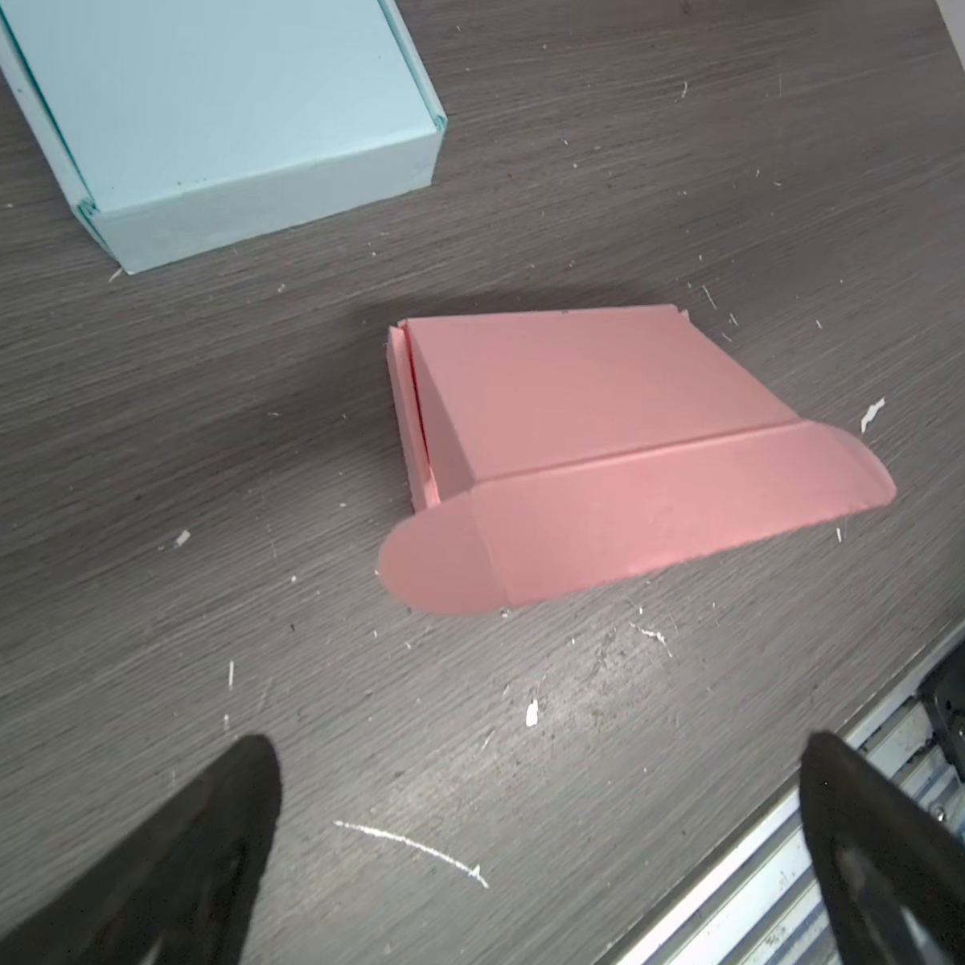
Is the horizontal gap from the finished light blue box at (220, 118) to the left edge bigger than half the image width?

no

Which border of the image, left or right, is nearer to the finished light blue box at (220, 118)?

left

